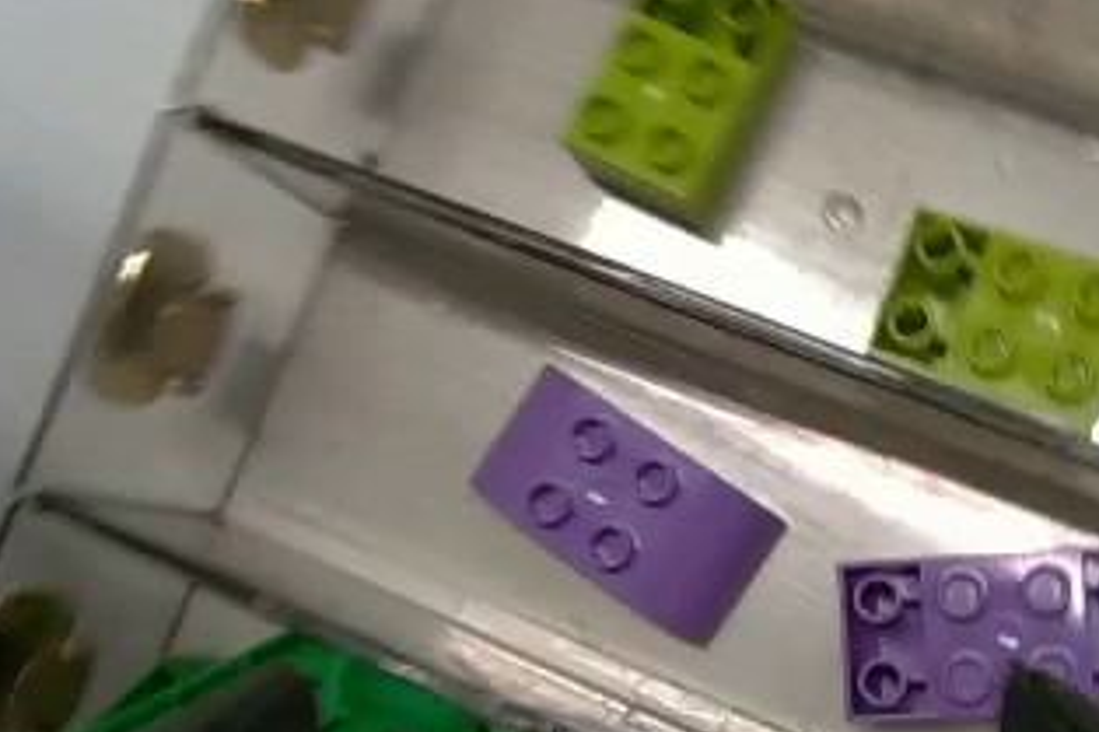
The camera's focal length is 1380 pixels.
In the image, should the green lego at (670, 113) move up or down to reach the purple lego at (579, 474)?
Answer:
down
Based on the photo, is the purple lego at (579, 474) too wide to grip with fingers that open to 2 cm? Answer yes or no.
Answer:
Yes.
